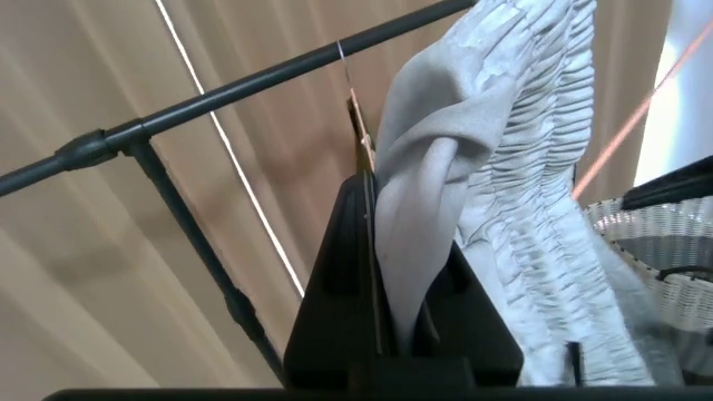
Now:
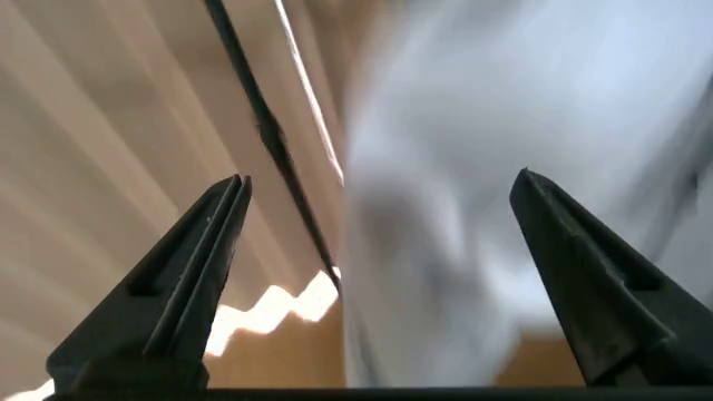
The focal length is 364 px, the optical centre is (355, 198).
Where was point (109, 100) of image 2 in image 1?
[73, 275]
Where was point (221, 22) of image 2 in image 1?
[190, 228]
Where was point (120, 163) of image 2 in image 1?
[81, 332]
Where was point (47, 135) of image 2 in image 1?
[0, 319]
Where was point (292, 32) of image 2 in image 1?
[254, 193]
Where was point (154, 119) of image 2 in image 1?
[119, 285]
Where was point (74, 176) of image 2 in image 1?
[26, 355]
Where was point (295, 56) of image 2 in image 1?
[258, 212]
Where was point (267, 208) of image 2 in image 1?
[237, 351]
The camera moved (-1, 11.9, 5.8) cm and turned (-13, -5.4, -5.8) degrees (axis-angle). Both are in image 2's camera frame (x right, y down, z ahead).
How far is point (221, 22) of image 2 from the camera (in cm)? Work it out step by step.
Match in image 1: (190, 228)
Lens distortion: small
With the camera's turn undone = (190, 228) rotated by (13, 5.4, 5.8) degrees = (230, 131)
Disparity in y = 131 - 22 = 109 px
Pixels from centre = 131 - 198 = -67 px
Depth = (focal length * move down - pixels from centre * move ahead) / disparity = (364 * 11.9 - (-67) * 5.8) / 109 = (4331.6 - (-388.6)) / 109 = 4720.2 / 109 = 43.3 cm
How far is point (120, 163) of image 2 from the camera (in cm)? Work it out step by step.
Match in image 1: (81, 332)
Lens distortion: too large to triangulate
Depth ~ 75.5 cm
